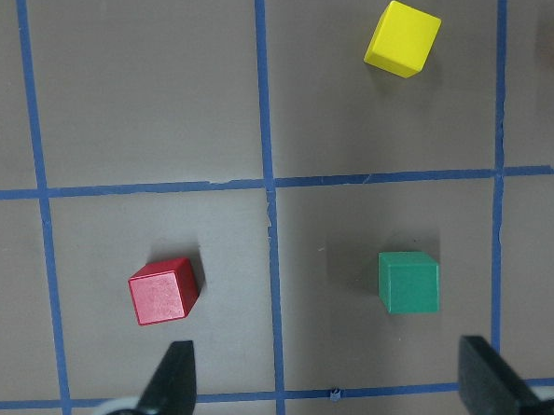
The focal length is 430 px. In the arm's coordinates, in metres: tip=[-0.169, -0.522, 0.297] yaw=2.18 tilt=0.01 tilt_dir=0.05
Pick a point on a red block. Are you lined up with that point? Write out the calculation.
Red block: at (163, 289)
Where the gripper would land: (302, 215)
Error right in the image ~ -0.137 m
Error up in the image ~ -0.064 m
Image right, in the arm's axes = (cos(yaw), sin(yaw)) = (cos(2.18), sin(2.18)) = (-0.572, 0.820)
Image up, in the arm's axes = (-sin(yaw), cos(yaw)) = (-0.820, -0.572)
Move = error right * image right + error up * image up = -0.137 * (-0.572, 0.820) + (-0.064) * (-0.820, -0.572) = (0.131, -0.076) m
Goal = tip + move = (-0.169, -0.522) + (0.131, -0.076) = (-0.038, -0.598) m
Distance to move = sqrt(0.131**2 + (-0.076)**2) = 0.151 m
Lined up (within 0.02 m)? 0.151 >= 0.02, so no
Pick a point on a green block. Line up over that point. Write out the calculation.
Green block: at (408, 274)
Where the gripper would land: (302, 215)
Error right in the image ~ 0.104 m
Error up in the image ~ -0.054 m
Image right, in the arm's axes = (cos(yaw), sin(yaw)) = (cos(2.18), sin(2.18)) = (-0.572, 0.820)
Image up, in the arm's axes = (-sin(yaw), cos(yaw)) = (-0.820, -0.572)
Move = error right * image right + error up * image up = 0.104 * (-0.572, 0.820) + (-0.054) * (-0.820, -0.572) = (-0.015, 0.116) m
Goal = tip + move = (-0.169, -0.522) + (-0.015, 0.116) = (-0.184, -0.406) m
Distance to move = sqrt((-0.015)**2 + 0.116**2) = 0.117 m
Lined up to begin with (within 0.02 m)? 0.117 >= 0.02, so no
